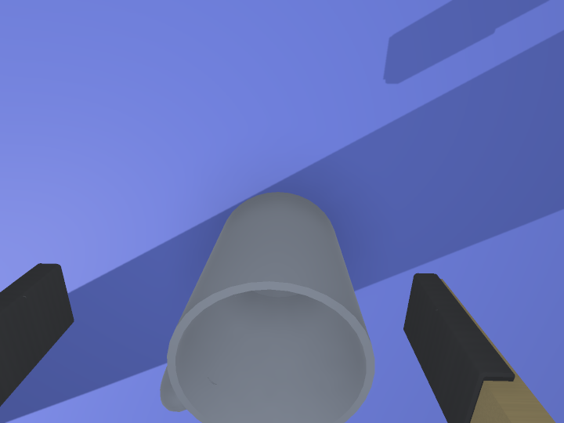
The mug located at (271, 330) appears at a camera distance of 19.1 cm.
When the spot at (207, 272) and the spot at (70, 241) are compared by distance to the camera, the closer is the spot at (207, 272).
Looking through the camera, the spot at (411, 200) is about 20.3 cm away.
